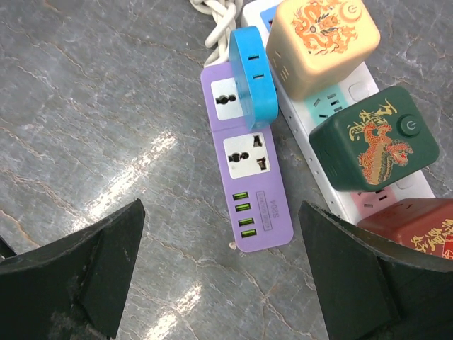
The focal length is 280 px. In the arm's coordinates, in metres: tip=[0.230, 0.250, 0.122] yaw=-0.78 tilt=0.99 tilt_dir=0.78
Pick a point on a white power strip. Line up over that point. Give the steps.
White power strip: at (352, 207)
Where the gripper would land: (222, 208)
Error right in the image ≈ 0.107 m
Error up in the image ≈ -0.001 m
Image right, in the arm's axes = (cos(yaw), sin(yaw)) = (cos(-0.78), sin(-0.78)) = (0.711, -0.703)
Image up, in the arm's axes = (-sin(yaw), cos(yaw)) = (0.703, 0.711)
Move = error right · image right + error up · image up = 0.107 · (0.711, -0.703) + (-0.001) · (0.703, 0.711) = (0.075, -0.076) m
Target = tip + move = (0.230, 0.250) + (0.075, -0.076) = (0.305, 0.174) m
Distance to move = √(0.075² + (-0.076)²) = 0.107 m
Lined up already (within 0.02 m)? 0.107 ≥ 0.02, so no
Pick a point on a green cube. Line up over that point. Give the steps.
Green cube: at (378, 141)
Where the gripper would land: (222, 208)
Error right in the image ≈ 0.088 m
Error up in the image ≈ 0.036 m
Image right, in the arm's axes = (cos(yaw), sin(yaw)) = (cos(-0.78), sin(-0.78)) = (0.711, -0.703)
Image up, in the arm's axes = (-sin(yaw), cos(yaw)) = (0.703, 0.711)
Move = error right · image right + error up · image up = 0.088 · (0.711, -0.703) + 0.036 · (0.703, 0.711) = (0.088, -0.036) m
Target = tip + move = (0.230, 0.250) + (0.088, -0.036) = (0.318, 0.214) m
Distance to move = √(0.088² + (-0.036)²) = 0.095 m
Lined up already (within 0.02 m)? 0.095 ≥ 0.02, so no
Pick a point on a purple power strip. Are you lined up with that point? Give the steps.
Purple power strip: at (260, 190)
Where the gripper would land: (222, 208)
Error right in the image ≈ 0.031 m
Error up in the image ≈ 0.014 m
Image right, in the arm's axes = (cos(yaw), sin(yaw)) = (cos(-0.78), sin(-0.78)) = (0.711, -0.703)
Image up, in the arm's axes = (-sin(yaw), cos(yaw)) = (0.703, 0.711)
Move = error right · image right + error up · image up = 0.031 · (0.711, -0.703) + 0.014 · (0.703, 0.711) = (0.032, -0.012) m
Target = tip + move = (0.230, 0.250) + (0.032, -0.012) = (0.262, 0.238) m
Distance to move = √(0.032² + (-0.012)²) = 0.034 m
Lined up (within 0.02 m)? 0.034 ≥ 0.02, so no
